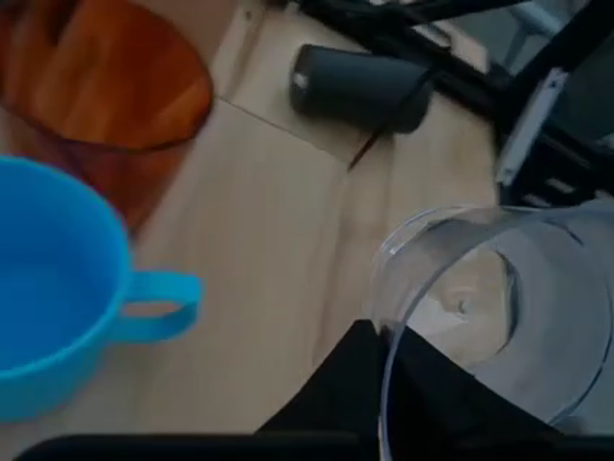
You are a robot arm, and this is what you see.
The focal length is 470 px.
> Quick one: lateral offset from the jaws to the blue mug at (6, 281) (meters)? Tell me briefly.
Best guess: 0.171 m to the left.
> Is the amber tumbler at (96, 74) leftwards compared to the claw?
yes
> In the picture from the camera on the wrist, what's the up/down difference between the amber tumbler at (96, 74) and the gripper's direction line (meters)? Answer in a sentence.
Jog 0.066 m up.
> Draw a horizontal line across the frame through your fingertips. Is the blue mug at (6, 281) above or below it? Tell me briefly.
In the frame, the blue mug at (6, 281) is above the fingertips.
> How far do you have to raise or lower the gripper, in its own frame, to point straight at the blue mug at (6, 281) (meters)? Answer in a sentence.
Move 0.029 m down.
